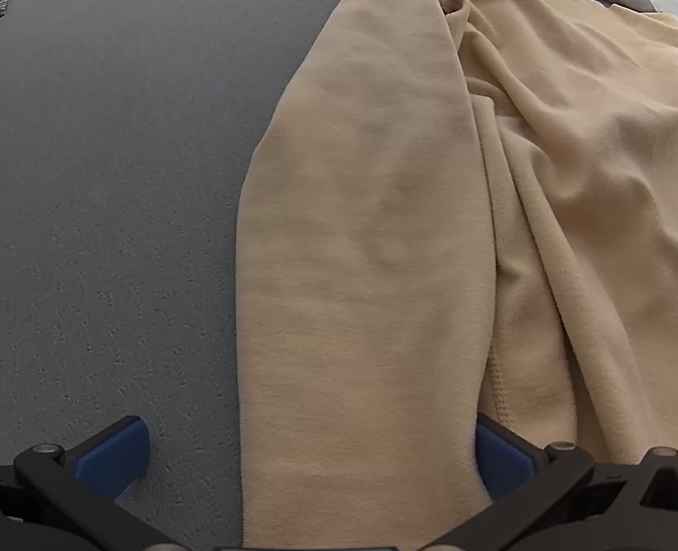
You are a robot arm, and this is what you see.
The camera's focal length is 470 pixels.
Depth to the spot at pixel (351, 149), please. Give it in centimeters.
19.1
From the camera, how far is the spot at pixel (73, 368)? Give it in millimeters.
151
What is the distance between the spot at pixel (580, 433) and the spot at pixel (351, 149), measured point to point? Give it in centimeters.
14.1
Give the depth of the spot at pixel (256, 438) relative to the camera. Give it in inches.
5.2
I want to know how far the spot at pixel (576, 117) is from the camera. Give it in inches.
8.3
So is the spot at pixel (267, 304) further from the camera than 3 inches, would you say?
Yes
